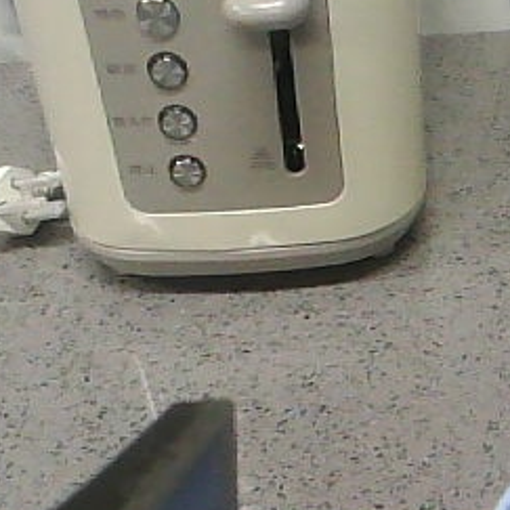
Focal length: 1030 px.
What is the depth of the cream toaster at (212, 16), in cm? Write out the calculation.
Real size ≈ 13.9 cm
Edge pixels: (21, 24), (416, 9)
Size in the image = √((416 − 21)² + (24 − 9)²) = 395 px
Depth = focal length × real size ÷ size in the image = 1030 × 13.9 ÷ 395 = 36.2 cm
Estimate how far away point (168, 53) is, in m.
0.358
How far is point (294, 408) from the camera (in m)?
0.368
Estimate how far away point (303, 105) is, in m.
0.374
